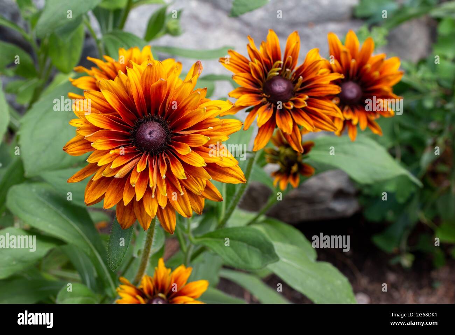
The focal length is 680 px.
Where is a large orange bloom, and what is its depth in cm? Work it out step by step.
Location: (153, 144)
Edges: (77, 101), (221, 198)
Apparent size = sqrt((221 - 77)**2 + (198 - 101)**2) = 174 px
Actual size ~ 9.8 cm
Distance from the camera = focal length * actual size / apparent size = 680 * 9.8 / 174 = 38.3 cm
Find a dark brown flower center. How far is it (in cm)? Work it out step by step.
Location: (151, 135)
Edges: (133, 127), (170, 142)
Apparent size = sqrt((170 - 133)**2 + (142 - 127)**2) = 40 px
Actual size ~ 2.3 cm
Distance from the camera = focal length * actual size / apparent size = 680 * 2.3 / 40 = 39.1 cm
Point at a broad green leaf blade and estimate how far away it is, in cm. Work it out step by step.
Location: (358, 159)
Edges: (314, 145), (421, 183)
Apparent size = sqrt((421 - 314)**2 + (183 - 145)**2) = 114 px
Actual size ~ 8.9 cm
Distance from the camera = focal length * actual size / apparent size = 680 * 8.9 / 114 = 53.1 cm
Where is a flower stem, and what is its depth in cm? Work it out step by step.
Location: (239, 191)
Edges: (221, 227), (255, 151)
Apparent size = sqrt((255 - 221)**2 + (227 - 151)**2) = 83 px
Actual size ~ 5.8 cm
Distance from the camera = focal length * actual size / apparent size = 680 * 5.8 / 83 = 47.5 cm
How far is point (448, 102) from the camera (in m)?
0.719
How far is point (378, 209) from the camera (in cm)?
74.2
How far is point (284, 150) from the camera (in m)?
0.490
